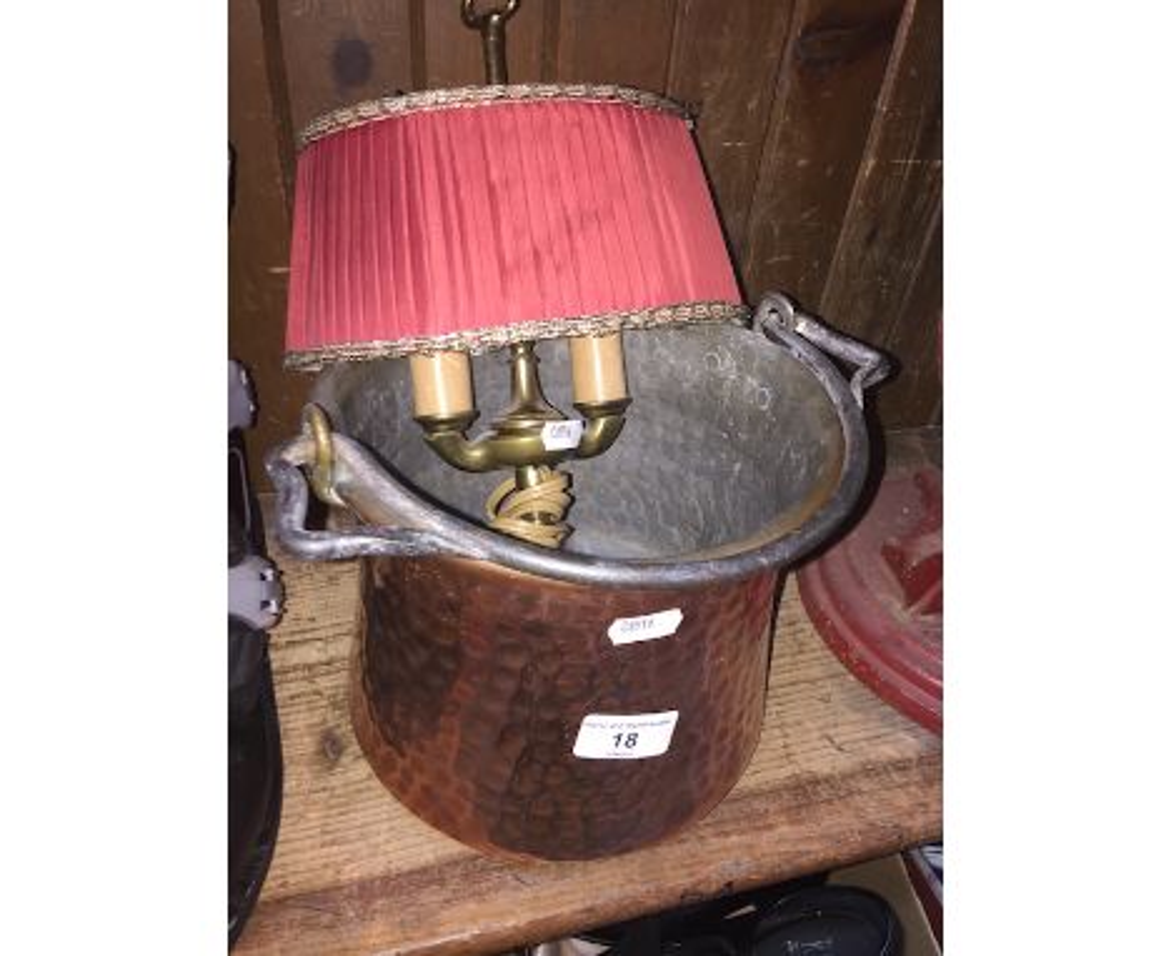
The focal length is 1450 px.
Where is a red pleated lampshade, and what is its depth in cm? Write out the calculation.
Pixel: (501, 221)
Edge pixels: (296, 241), (711, 206)
Span in pixels = sqrt((711 - 296)**2 + (241 - 206)**2) = 416 px
True span ~ 20.4 cm
Depth = focal length * true span / span in pixels = 1450 * 20.4 / 416 = 71.1 cm
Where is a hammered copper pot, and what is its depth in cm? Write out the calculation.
Pixel: (554, 621)
Edge pixels: (379, 772), (864, 346)
Span in pixels = sqrt((864 - 379)**2 + (772 - 346)**2) = 646 px
True span ~ 35.3 cm
Depth = focal length * true span / span in pixels = 1450 * 35.3 / 646 = 79.2 cm
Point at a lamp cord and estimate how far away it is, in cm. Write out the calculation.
Pixel: (531, 509)
Edge pixels: (486, 511), (571, 501)
Span in pixels = sqrt((571 - 486)**2 + (511 - 501)**2) = 86 px
True span ~ 5.0 cm
Depth = focal length * true span / span in pixels = 1450 * 5.0 / 86 = 84.3 cm
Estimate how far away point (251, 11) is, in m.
0.85
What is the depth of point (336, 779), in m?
0.88
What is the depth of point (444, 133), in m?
0.70
